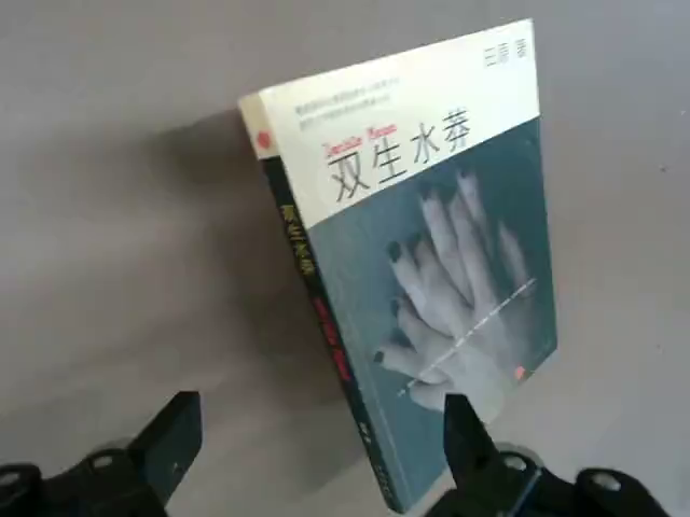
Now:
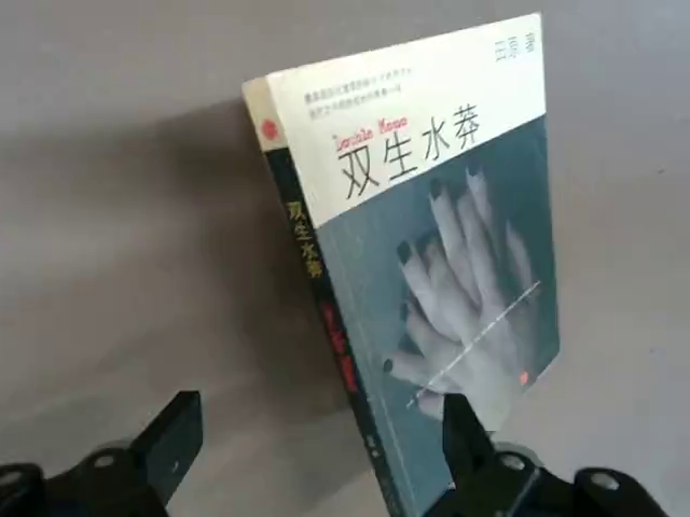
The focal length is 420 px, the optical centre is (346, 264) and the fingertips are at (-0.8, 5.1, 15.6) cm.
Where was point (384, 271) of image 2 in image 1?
[374, 269]
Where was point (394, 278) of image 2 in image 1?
[385, 275]
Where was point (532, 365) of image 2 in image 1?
[527, 360]
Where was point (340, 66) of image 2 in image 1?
[329, 80]
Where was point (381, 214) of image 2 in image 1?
[371, 216]
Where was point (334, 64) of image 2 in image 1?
[324, 78]
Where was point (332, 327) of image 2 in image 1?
[325, 321]
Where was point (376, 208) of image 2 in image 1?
[366, 210]
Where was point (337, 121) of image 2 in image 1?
[328, 130]
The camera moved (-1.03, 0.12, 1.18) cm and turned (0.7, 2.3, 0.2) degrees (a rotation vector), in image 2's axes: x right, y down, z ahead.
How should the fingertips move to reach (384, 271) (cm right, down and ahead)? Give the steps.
In image 1: (374, 269)
Lens distortion: small
Corrected for the turn = (374, 269) rotated by (-0.7, -2.3, -0.2) degrees = (357, 274)
Parallax in x = 357 - 384 = -27 px
Pixels from centre = 357 - 346 = 11 px
Depth = (focal length × move right - pixels from centre × move ahead) / parallax = (420 × (-1.03) - 11 × 1.18) / (-27) = (-432.6 - 12.98) / (-27) = -445.58 / (-27) = 16.5 cm
Right of the camera = (x - centre x) × depth / focal length = (384 - 346) × 16.5 / 420 = 1.5 cm
Down from the camera = (y - centre y) × depth / focal length = (271 - 264) × 16.5 / 420 = 0.3 cm
Offset = (right, down, depth) - fingertips = (1.5, 0.3, 16.5) - (-0.8, 5.1, 15.6) = (2.3, -4.8, 0.9) cm
Is that point where the fingertips would close? no
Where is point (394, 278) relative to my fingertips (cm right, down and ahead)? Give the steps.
In image 1: (385, 275)
Lens distortion: small
Corrected for the turn = (385, 275) rotated by (-0.7, -2.3, -0.2) degrees = (368, 280)
Parallax in x = 368 - 394 = -26 px
Pixels from centre = 368 - 346 = 22 px
Depth = (focal length × move right - pixels from centre × move ahead) / parallax = (420 × (-1.03) - 22 × 1.18) / (-26) = (-432.6 - 25.96) / (-26) = -458.56 / (-26) = 17.6 cm
Right of the camera = (x - centre x) × depth / focal length = (394 - 346) × 17.6 / 420 = 2.0 cm
Down from the camera = (y - centre y) × depth / focal length = (278 - 264) × 17.6 / 420 = 0.6 cm
Offset = (right, down, depth) - fingertips = (2.0, 0.6, 17.6) - (-0.8, 5.1, 15.6) = (2.8, -4.5, 2.0) cm
Is that point where the fingertips would close? no
